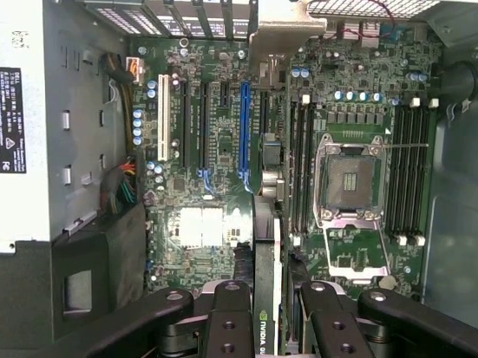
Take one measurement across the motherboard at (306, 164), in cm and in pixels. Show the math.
Physical size ≈ 30.4 cm
Edge pixels: (145, 171), (430, 159)
Size in pixels = √((430 − 145)² + (171 − 159)²) = 285 px
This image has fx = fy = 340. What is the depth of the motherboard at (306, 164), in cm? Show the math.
Depth = focal length × physical size / size in pixels = 340 × 30.4 / 285 = 36.3 cm
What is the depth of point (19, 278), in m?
0.215
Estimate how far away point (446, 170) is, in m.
0.349
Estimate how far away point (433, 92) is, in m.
0.359
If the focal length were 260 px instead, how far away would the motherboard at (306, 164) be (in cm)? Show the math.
Depth = focal length × physical size / size in pixels = 260 × 30.4 / 285 = 27.7 cm
